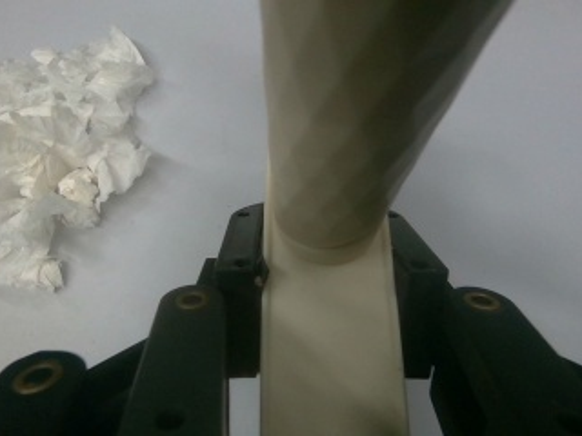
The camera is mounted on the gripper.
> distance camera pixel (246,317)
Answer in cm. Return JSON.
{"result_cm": 8.0}
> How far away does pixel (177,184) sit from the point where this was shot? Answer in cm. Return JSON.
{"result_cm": 19.3}
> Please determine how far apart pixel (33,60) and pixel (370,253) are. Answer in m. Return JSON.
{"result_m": 0.255}
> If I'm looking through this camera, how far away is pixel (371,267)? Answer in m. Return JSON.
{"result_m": 0.083}
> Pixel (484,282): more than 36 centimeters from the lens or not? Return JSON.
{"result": false}
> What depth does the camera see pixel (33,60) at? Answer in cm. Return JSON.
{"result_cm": 23.6}
